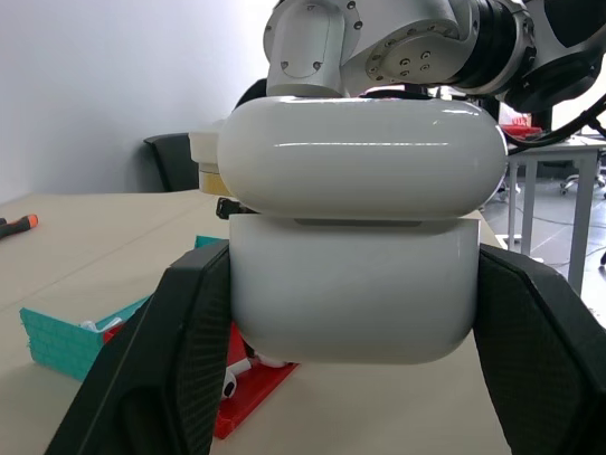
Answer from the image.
The depth of the surface at (245, 331) is 9.0 centimeters.
Out of the surface at (371, 56) and the surface at (423, 199), the one further from the camera is the surface at (371, 56).
The distance between the lens and the surface at (36, 333) is 30.3 centimeters.
